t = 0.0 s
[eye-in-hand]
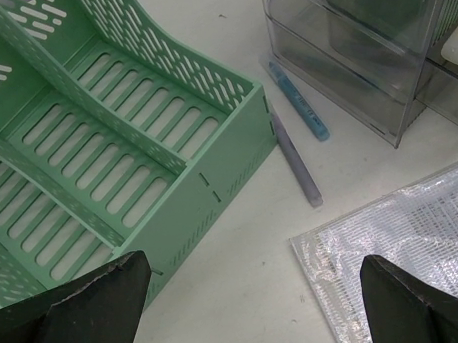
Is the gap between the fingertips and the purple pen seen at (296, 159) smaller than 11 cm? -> No
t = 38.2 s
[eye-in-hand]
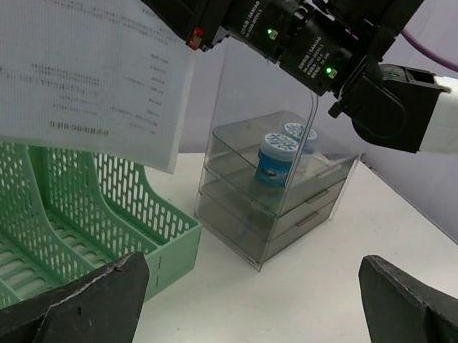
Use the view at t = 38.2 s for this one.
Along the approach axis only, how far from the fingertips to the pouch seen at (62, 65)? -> The pouch seen at (62, 65): 27.4 cm.
